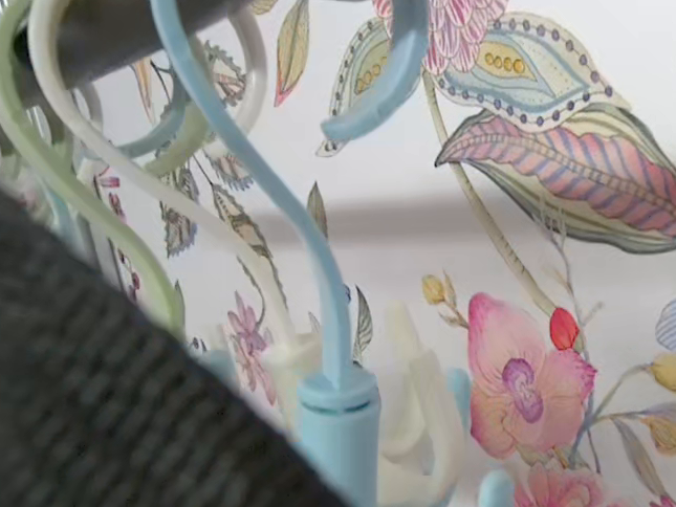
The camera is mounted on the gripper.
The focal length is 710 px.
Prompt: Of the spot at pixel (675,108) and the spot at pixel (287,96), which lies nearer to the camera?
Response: The spot at pixel (675,108)

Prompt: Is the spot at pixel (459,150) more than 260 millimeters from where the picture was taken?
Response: Yes

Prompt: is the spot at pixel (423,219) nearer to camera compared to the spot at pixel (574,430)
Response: No

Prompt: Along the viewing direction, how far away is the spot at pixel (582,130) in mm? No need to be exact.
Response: 294 millimeters

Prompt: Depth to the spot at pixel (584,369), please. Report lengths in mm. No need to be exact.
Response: 309 millimeters

